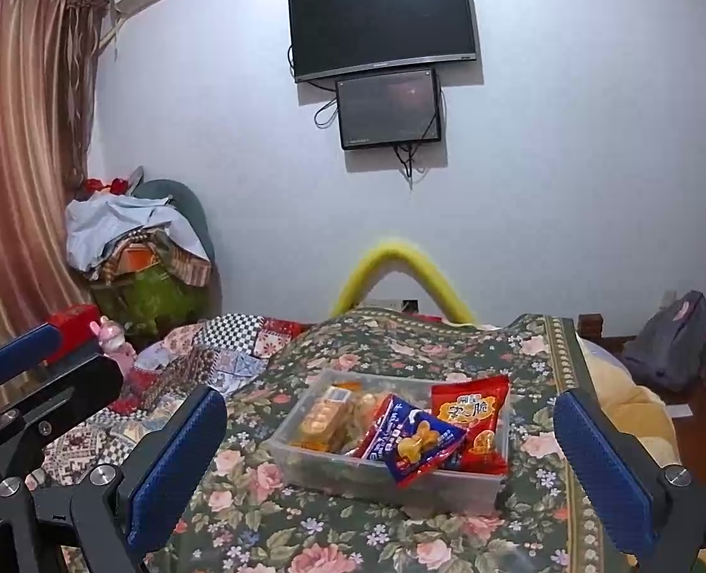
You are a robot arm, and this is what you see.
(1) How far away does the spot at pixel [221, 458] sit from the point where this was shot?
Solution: 48 cm
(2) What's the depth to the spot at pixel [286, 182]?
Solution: 165 cm
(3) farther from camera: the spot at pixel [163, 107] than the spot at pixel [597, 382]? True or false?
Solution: true
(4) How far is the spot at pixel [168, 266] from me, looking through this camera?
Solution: 161 cm
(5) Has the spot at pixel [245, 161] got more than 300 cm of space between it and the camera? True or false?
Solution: false
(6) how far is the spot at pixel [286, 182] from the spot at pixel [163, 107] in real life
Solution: 83 cm
